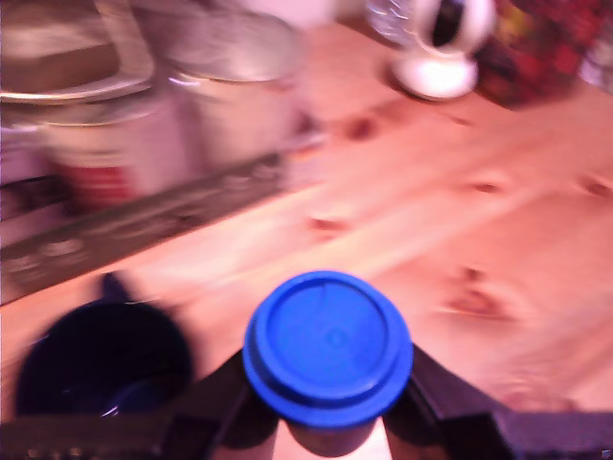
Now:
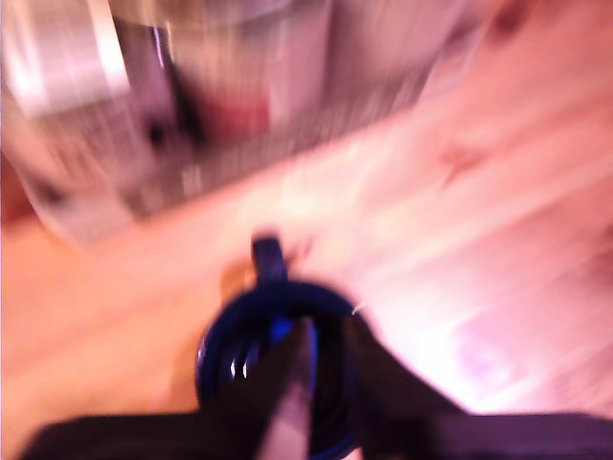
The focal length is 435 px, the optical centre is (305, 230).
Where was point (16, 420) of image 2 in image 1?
out of view
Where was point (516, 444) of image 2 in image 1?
on the gripper
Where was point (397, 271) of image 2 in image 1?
hidden
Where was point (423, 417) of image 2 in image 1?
on the gripper
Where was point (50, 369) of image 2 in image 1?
out of view
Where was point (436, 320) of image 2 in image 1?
hidden
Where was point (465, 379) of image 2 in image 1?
hidden
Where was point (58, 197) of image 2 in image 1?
out of view
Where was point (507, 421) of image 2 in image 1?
on the gripper
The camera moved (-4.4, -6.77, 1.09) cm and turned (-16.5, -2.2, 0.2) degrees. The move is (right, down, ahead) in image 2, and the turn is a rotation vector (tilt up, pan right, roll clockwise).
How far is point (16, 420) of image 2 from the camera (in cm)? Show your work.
Same point in image 1: out of view, so can't triangulate
Depth by eye ≈ 27.5 cm
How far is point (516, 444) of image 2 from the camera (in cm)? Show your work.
Same point in image 1: it moves with the camera, so can't triangulate
Depth by eye ≈ 5.2 cm
